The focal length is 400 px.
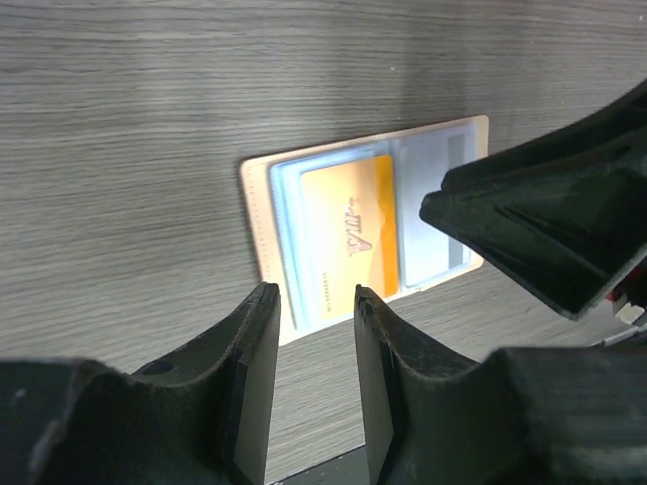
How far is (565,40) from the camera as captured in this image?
0.259 m

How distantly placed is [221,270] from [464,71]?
0.177 meters

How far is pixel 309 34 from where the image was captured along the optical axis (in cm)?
18.4

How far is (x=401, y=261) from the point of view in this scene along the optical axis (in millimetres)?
241

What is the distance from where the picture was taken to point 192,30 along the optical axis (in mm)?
162

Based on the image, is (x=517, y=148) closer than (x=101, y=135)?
No

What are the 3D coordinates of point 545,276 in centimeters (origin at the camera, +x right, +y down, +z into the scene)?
(9.5, 1.4, 16.9)

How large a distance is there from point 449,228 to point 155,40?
148 mm

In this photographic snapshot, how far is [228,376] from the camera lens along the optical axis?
6.7 cm

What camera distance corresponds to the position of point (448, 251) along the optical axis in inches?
10.09

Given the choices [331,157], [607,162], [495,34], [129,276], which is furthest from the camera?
[495,34]

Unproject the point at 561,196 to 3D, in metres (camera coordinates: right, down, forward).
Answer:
(0.091, -0.019, 0.151)

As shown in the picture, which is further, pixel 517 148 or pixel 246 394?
pixel 517 148

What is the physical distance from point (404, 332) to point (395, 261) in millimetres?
147

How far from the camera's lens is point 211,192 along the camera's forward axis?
185mm

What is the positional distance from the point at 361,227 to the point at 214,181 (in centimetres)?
8.3

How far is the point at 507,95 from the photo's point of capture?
25.0 cm
